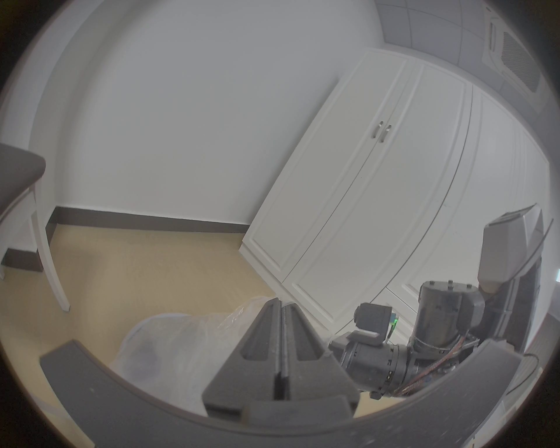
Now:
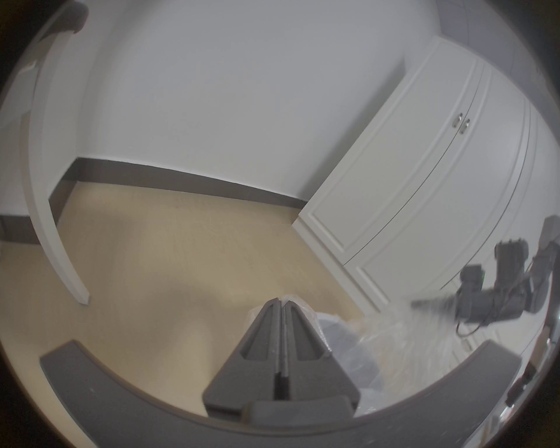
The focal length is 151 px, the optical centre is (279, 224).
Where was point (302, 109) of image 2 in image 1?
[231, 150]
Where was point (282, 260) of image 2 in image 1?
[220, 283]
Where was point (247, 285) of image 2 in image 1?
[183, 303]
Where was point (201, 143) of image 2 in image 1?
[147, 190]
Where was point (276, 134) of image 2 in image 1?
[211, 174]
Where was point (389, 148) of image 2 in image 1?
[311, 172]
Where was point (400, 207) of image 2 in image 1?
[323, 225]
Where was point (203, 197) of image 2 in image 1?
[156, 232]
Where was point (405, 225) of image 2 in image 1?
[330, 241]
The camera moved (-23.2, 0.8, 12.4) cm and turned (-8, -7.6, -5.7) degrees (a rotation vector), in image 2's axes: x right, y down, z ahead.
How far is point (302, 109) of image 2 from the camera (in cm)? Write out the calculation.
In image 1: (231, 150)
Lens distortion: too large to triangulate
Depth ≈ 61.3 cm
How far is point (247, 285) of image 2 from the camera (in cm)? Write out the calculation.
In image 1: (183, 303)
Lens distortion: too large to triangulate
Depth ≈ 45.0 cm
